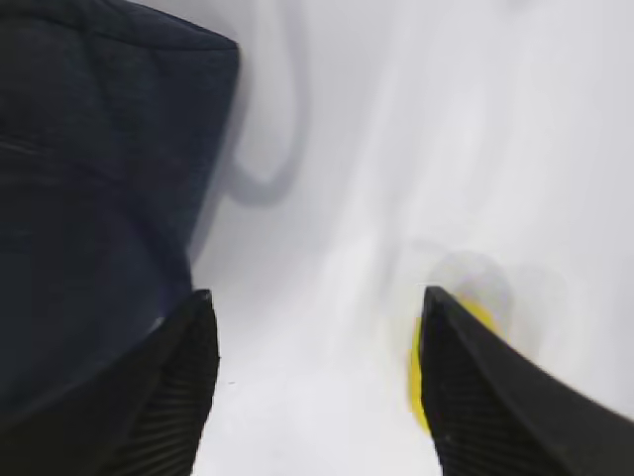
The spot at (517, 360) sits 9 cm from the camera.
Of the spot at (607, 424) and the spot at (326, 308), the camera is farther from the spot at (326, 308).
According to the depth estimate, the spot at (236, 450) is 41 cm from the camera.
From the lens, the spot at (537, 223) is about 27 cm away.
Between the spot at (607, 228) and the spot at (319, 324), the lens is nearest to the spot at (607, 228).
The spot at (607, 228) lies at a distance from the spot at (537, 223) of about 3 cm.
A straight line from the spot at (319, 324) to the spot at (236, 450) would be 15 cm long.
